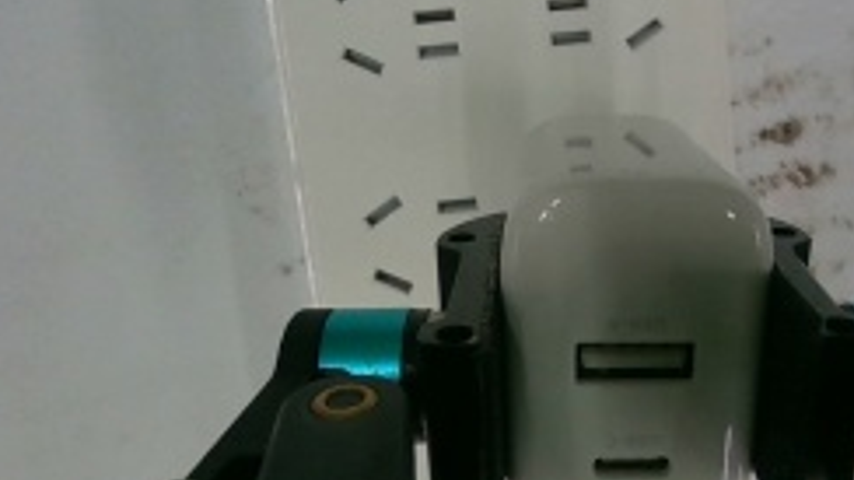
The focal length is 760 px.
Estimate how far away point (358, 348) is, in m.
0.089
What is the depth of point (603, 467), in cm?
9.6
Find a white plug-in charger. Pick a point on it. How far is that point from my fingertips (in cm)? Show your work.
Where the fingertips would meet: pixel (601, 324), depth ≈ 11.2 cm
White plug-in charger: pixel (638, 254), depth ≈ 8.8 cm
Ahead = object depth - fingertip depth = 8.8 - 11.2 = -2.4 cm
Right of the fingertips ≈ 0.2 cm
Down from the fingertips ≈ -0.9 cm
Distance = √(ahead² + right² + down²) = √((-2.4)² + 0.2² + (-0.9)²) = 2.6 cm
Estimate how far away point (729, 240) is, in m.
0.088
